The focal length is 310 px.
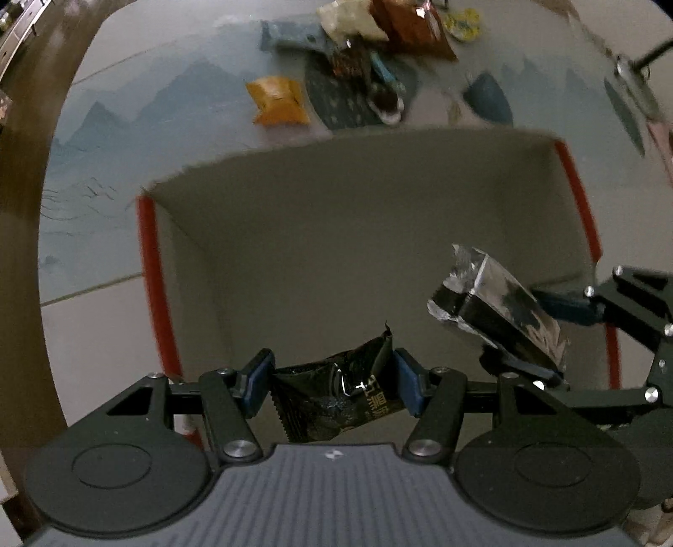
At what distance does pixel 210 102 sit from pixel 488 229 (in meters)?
0.29

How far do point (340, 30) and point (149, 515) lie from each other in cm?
37.8

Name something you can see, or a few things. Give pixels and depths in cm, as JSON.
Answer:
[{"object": "empty cardboard box", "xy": [378, 235], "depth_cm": 25.5}, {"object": "black packet", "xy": [336, 404], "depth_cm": 12.7}]

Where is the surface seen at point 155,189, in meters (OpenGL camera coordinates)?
(-0.091, 0.046, -0.139)

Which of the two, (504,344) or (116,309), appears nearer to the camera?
(504,344)

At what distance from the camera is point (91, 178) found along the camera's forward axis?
0.24m

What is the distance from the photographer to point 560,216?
0.19 meters

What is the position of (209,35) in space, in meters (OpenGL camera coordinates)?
(-0.146, 0.289, -0.270)

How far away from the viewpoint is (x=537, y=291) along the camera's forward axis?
17.4 cm

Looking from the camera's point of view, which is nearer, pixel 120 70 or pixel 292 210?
pixel 292 210

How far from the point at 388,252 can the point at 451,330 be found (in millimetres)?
105

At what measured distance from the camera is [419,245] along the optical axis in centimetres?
25.8

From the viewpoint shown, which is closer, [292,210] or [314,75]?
[292,210]

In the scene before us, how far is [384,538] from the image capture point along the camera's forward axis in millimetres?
37

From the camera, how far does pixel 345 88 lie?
275mm

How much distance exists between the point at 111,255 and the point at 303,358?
194 millimetres

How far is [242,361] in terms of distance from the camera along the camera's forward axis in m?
0.23

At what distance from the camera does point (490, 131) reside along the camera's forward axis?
0.16 metres
